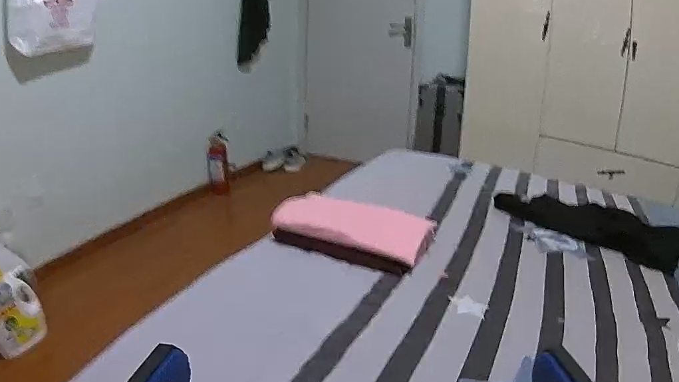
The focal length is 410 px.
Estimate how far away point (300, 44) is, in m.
2.65
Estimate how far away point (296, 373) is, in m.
0.51
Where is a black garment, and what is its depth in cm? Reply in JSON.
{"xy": [656, 247], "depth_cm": 78.6}
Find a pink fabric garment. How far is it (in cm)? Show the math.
Position in the image: (374, 229)
Opposite edges: (281, 204), (427, 245)
Size in the image = √((427 - 281)² + (245 - 204)²) = 152 px
True size ≈ 32.5 cm
Distance from the camera = focal length × true size / size in the image = 410 × 32.5 / 152 = 87.7 cm
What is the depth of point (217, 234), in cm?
183.7
